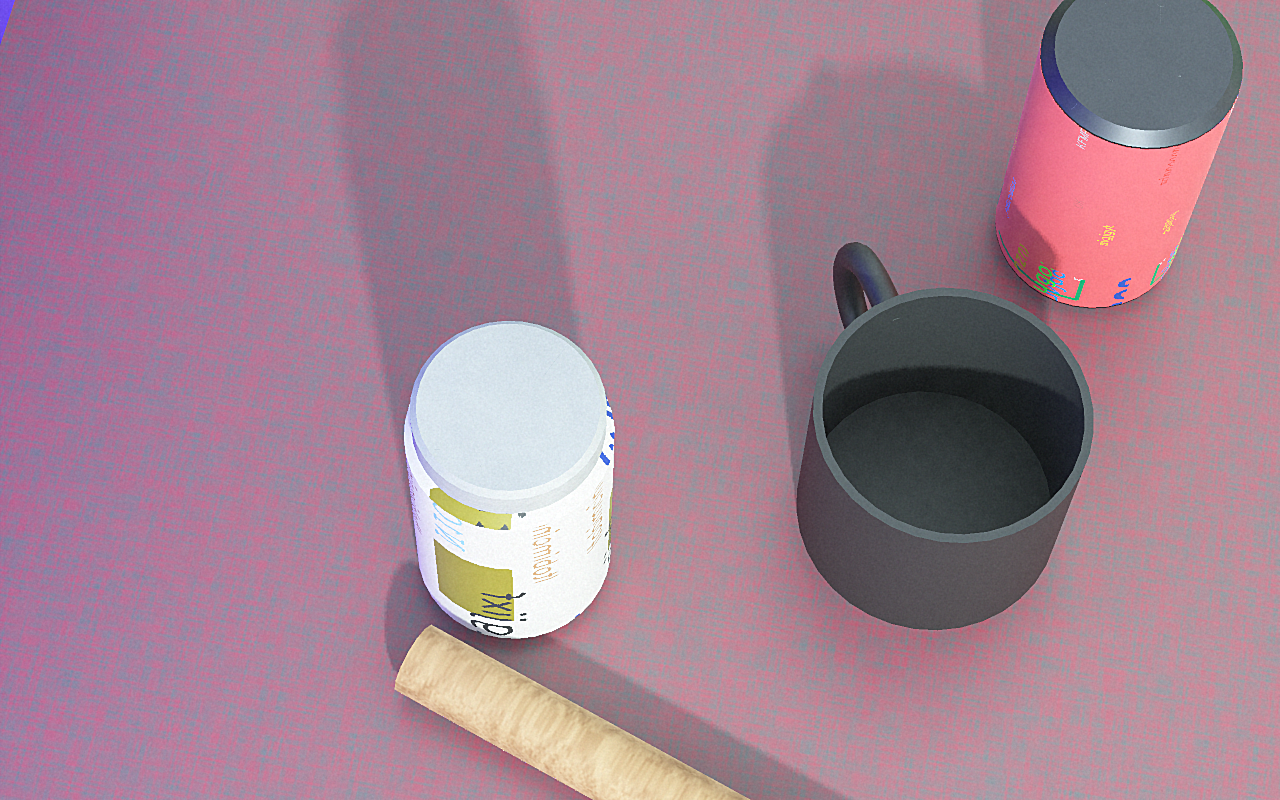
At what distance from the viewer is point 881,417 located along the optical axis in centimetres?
104.1

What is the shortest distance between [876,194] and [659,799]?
0.251 meters

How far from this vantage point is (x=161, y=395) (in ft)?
3.422

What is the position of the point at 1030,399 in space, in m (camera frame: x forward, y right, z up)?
(1.014, 0.133, 0.000)

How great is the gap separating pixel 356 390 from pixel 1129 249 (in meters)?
0.272

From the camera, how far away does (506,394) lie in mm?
913

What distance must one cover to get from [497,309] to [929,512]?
6.67 inches

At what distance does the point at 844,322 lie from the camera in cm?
103.4

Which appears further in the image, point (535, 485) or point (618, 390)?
point (618, 390)

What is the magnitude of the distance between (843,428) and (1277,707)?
175 millimetres

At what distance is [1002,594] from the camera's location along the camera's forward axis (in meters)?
0.997

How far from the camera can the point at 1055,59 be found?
0.966m

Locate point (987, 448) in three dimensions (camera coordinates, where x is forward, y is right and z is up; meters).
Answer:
(1.037, 0.121, -0.017)

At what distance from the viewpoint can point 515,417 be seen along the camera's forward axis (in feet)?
2.986

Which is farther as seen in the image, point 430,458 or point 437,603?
point 437,603

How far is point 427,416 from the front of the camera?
91.0 centimetres

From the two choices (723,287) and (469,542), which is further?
(723,287)
